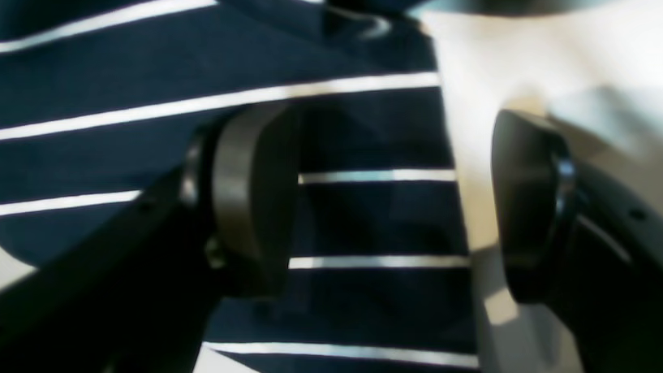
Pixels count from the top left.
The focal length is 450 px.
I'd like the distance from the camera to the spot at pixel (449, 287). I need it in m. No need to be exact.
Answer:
0.13
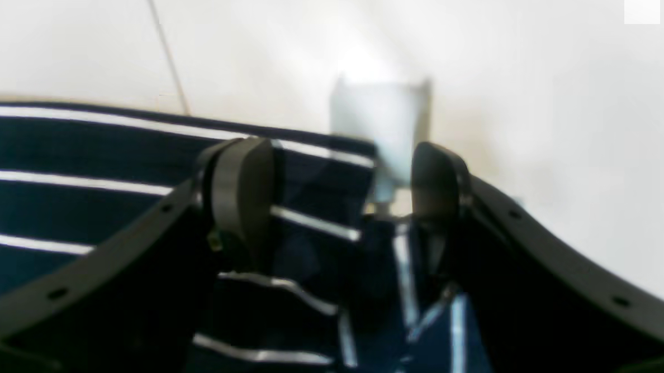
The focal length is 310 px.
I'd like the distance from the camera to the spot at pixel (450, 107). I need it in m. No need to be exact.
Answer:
0.11
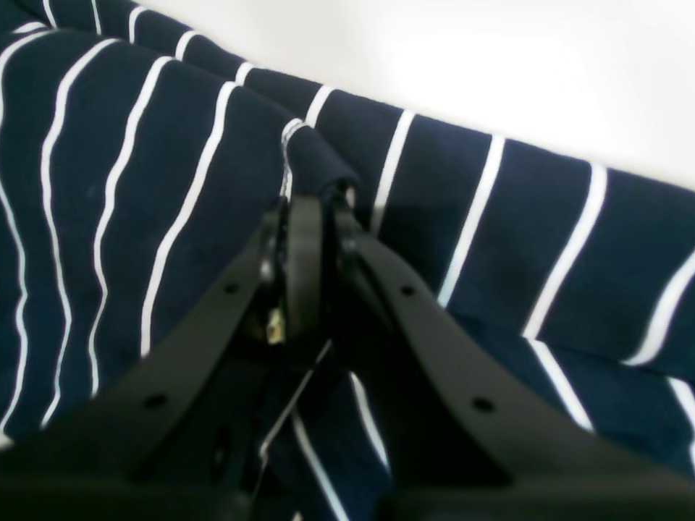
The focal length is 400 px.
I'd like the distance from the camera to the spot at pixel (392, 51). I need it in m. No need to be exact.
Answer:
0.13
